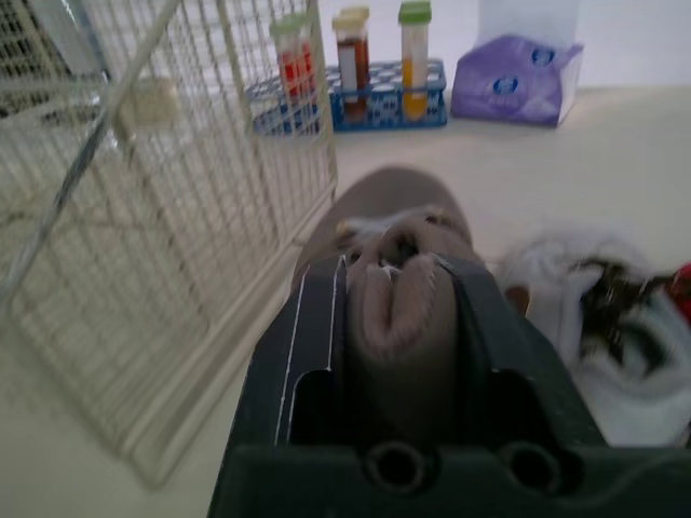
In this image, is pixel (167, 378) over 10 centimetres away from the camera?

yes

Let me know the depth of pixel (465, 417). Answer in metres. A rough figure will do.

0.06 metres

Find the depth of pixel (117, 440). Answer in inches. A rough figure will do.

7 inches

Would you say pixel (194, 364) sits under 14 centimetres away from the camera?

no

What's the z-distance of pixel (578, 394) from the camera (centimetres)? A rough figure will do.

6 centimetres

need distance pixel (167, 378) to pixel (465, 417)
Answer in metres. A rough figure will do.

0.20 metres

